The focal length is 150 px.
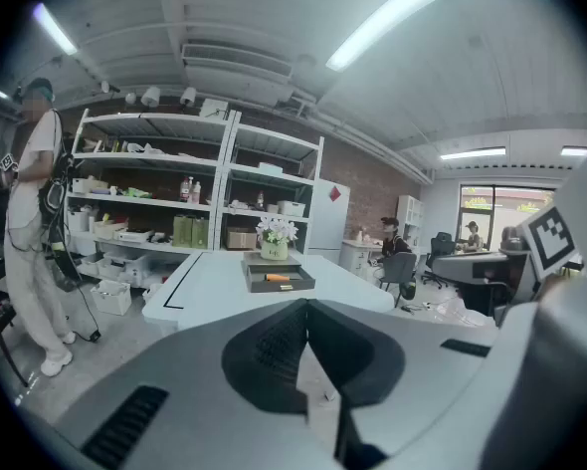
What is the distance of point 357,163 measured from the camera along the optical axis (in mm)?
2548

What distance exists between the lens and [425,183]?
318.2 centimetres

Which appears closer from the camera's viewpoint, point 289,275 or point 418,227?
point 289,275

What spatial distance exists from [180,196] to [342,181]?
94.36 inches

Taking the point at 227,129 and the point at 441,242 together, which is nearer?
the point at 227,129

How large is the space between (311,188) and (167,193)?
60.09 inches

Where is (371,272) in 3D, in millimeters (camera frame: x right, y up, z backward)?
(984, -484, -1744)

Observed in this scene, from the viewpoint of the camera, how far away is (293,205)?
5.094 ft

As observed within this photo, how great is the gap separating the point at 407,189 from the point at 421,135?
1.572 m

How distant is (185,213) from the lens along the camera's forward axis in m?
1.729

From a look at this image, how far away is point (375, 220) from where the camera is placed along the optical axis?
2.913m

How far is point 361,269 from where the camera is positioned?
1927mm

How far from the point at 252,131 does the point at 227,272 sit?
54.67 inches

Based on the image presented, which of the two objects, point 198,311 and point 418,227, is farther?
point 418,227

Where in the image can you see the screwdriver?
(276, 277)

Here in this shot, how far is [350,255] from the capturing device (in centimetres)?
218.9

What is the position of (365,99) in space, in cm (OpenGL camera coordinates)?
(104.1, 199.5, -157.8)

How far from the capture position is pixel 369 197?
9.063ft
